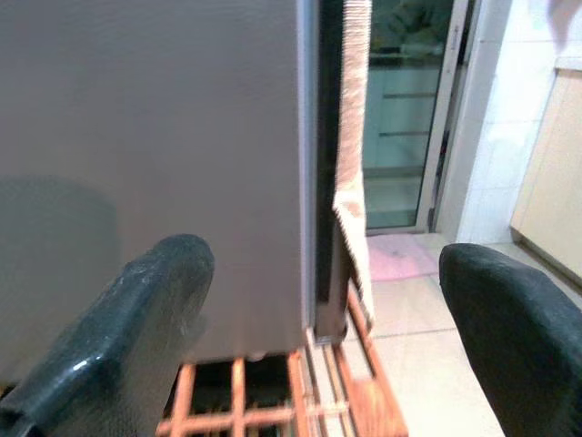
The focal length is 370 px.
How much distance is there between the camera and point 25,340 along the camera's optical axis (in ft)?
0.805

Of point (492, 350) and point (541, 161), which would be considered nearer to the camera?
point (492, 350)

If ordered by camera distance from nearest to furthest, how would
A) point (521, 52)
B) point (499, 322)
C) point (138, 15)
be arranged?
point (499, 322) → point (138, 15) → point (521, 52)

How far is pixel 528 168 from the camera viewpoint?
132.4 centimetres

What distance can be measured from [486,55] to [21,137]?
4.378 ft

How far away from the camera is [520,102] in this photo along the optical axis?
1.214 m

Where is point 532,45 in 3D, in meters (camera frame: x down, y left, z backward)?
(-0.546, -0.747, -1.134)

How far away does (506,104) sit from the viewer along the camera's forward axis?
3.975 feet

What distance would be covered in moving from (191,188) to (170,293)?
0.470 ft

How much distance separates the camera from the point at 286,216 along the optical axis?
0.742ft

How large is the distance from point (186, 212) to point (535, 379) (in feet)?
0.614

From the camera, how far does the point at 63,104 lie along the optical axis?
181 millimetres

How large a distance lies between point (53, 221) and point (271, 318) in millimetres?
149

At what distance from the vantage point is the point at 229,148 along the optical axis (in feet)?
0.665

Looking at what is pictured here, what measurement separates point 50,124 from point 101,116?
0.025 meters

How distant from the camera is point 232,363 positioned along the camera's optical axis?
28.6 cm

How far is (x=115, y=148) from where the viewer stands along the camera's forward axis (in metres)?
0.194

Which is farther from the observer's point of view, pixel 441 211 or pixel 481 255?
pixel 441 211

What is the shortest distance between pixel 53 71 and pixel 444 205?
1.493 metres

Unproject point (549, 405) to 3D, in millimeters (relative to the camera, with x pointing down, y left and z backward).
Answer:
(30, -42, -60)

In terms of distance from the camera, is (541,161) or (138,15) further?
(541,161)

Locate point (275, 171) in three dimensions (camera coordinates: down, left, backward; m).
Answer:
(-0.028, 0.009, -0.212)

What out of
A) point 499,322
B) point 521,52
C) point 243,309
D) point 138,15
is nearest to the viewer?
point 499,322
